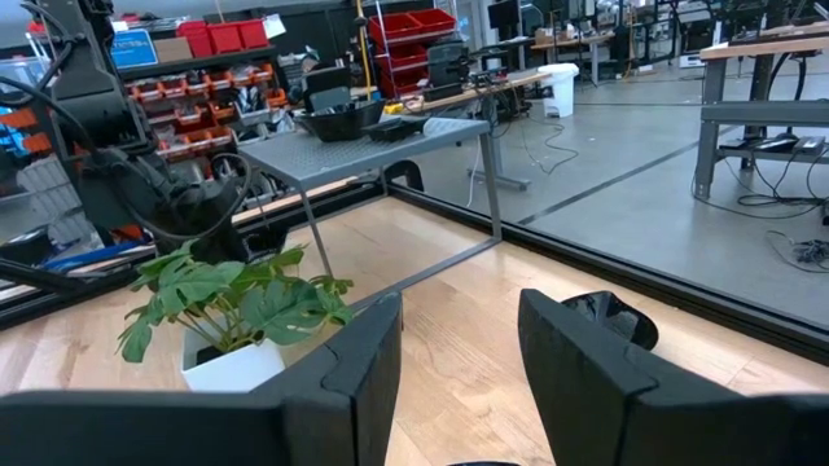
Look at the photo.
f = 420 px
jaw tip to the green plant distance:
223 mm.
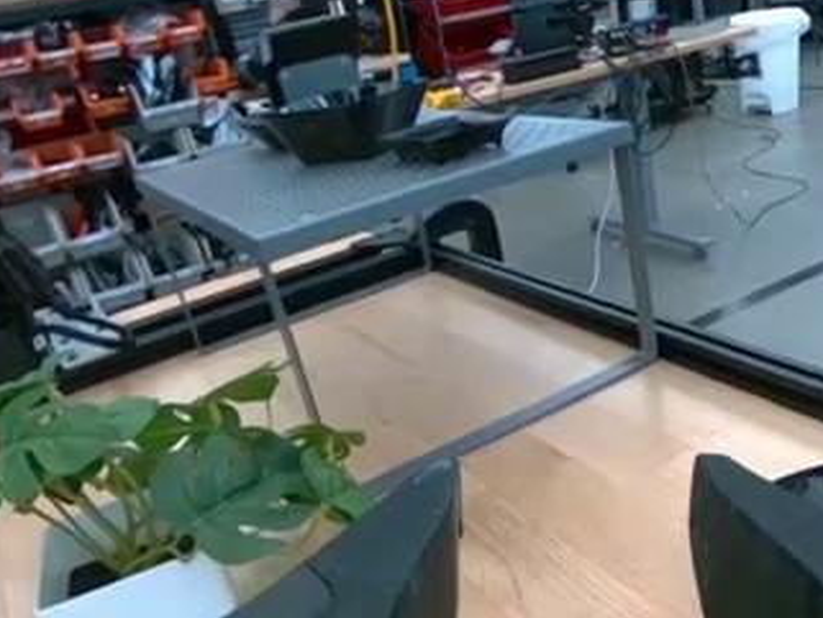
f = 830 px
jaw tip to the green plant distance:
222 mm.
